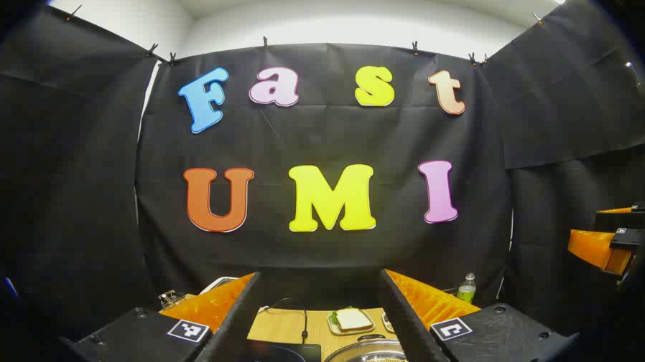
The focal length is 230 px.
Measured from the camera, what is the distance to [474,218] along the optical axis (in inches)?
32.41

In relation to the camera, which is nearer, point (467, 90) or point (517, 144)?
point (517, 144)

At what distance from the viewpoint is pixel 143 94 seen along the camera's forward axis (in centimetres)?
75.1

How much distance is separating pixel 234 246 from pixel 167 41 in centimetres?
161.3

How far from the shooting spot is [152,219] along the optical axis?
0.78 meters

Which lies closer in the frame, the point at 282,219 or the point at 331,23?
the point at 282,219

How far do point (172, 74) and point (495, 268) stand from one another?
1.90 meters

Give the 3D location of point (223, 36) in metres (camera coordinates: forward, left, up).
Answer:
(1.177, 0.690, 1.134)

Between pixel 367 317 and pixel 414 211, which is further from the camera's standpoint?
pixel 414 211

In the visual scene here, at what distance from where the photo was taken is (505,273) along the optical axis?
2.336 ft

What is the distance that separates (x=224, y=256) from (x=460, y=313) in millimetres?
914

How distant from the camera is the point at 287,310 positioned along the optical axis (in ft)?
2.44

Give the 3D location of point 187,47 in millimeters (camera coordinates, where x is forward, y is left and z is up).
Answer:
(1176, 991, 1092)

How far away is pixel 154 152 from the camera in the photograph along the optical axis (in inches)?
32.20

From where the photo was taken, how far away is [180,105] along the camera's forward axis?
0.87 m

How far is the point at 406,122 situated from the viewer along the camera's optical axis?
0.93m

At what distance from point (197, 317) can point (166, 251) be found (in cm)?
97.5
